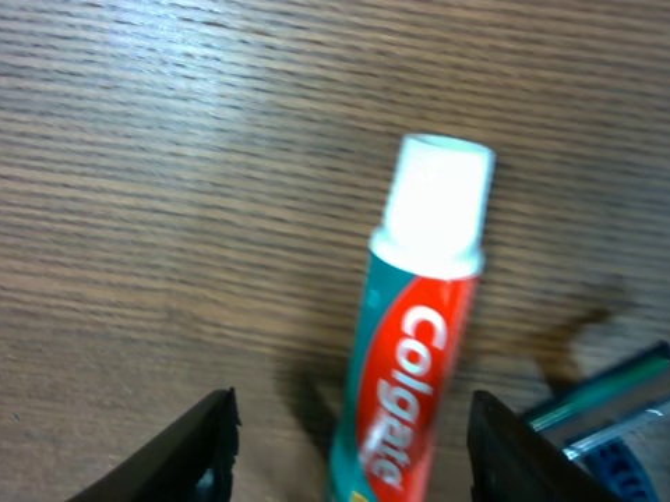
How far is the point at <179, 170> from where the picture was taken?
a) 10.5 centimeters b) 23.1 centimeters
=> a)
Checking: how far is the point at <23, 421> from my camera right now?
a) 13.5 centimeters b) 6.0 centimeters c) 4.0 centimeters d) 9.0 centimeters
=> a)
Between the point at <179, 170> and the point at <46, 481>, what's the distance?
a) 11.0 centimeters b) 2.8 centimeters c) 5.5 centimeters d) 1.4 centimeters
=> a)
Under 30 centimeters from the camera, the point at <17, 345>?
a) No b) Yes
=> b)
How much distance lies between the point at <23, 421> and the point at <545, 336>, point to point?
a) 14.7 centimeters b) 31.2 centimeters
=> a)
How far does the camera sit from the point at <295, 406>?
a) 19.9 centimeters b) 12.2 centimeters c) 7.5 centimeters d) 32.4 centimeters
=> b)
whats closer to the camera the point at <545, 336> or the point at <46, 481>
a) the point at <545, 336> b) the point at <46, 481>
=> a)
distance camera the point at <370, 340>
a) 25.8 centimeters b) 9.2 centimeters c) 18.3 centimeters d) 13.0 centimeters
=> b)
